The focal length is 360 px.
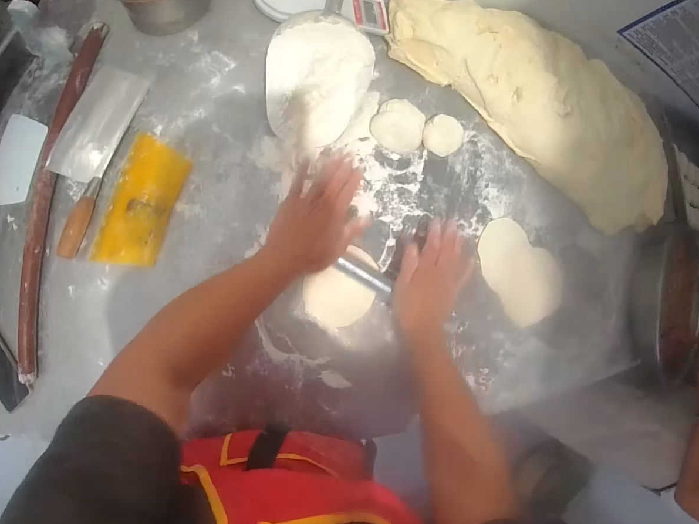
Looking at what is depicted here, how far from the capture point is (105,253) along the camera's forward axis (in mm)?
398

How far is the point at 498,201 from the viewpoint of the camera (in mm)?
570

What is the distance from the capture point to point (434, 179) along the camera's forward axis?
53.7cm

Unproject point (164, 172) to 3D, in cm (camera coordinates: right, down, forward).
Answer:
(-23.8, -12.3, 41.9)

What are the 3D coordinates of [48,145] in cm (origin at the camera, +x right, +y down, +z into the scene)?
(-41.3, -17.8, 35.5)

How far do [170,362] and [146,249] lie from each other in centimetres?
20.4

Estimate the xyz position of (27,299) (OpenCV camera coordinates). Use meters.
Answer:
(-0.433, 0.040, 0.340)

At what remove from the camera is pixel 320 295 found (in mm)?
475

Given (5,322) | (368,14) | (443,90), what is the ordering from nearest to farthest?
(5,322) < (368,14) < (443,90)

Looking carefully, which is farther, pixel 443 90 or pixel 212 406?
pixel 443 90

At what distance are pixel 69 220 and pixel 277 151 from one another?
29.9cm

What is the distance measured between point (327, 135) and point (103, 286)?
0.367m

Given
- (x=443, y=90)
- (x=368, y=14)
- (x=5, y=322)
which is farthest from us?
(x=443, y=90)

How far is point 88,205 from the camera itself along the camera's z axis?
375 mm

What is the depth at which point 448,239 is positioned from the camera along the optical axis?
1.620 feet

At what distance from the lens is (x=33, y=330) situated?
350 millimetres

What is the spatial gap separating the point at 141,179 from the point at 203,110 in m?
0.127

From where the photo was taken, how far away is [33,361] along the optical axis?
1.141 feet

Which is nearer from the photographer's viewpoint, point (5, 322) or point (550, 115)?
point (5, 322)

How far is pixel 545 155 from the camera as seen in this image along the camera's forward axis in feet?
1.804

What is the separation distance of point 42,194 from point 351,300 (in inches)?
18.26

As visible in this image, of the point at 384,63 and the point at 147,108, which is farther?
the point at 384,63

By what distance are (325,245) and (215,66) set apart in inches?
12.33
